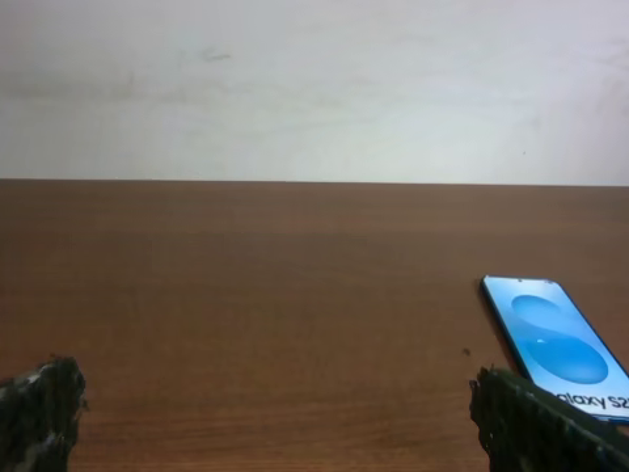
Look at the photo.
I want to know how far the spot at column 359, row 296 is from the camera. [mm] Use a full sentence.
From the viewpoint of this photo, the spot at column 359, row 296 is 406 mm away.
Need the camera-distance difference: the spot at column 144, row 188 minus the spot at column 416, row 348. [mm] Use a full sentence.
Compared with the spot at column 416, row 348, the spot at column 144, row 188 is farther from the lens by 231 mm.
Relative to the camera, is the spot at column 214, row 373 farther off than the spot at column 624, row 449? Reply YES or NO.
YES
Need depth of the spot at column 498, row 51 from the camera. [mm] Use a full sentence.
Measured from the camera, the spot at column 498, row 51 is 575 mm away.
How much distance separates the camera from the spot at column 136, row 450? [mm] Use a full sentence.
The distance from the camera to the spot at column 136, row 450 is 255 mm.
